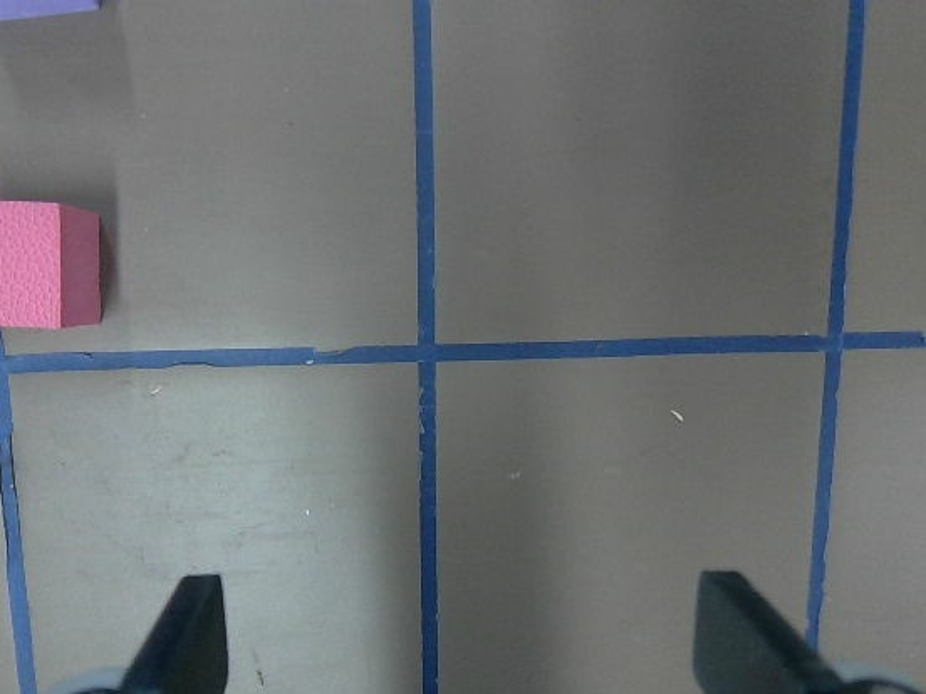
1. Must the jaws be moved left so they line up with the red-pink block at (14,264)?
yes
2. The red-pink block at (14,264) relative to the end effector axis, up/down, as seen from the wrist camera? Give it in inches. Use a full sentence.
The gripper-frame vertical offset from the gripper line to the red-pink block at (14,264) comes out to 2.3 inches up.
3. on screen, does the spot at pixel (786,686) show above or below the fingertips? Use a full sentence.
In the picture, the spot at pixel (786,686) is below the fingertips.
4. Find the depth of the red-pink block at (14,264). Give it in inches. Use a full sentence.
From the viewpoint of this photo, the red-pink block at (14,264) is 14.6 inches away.
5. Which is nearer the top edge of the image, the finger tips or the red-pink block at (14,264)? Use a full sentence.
The red-pink block at (14,264) is nearer the top of the image than the finger tips.
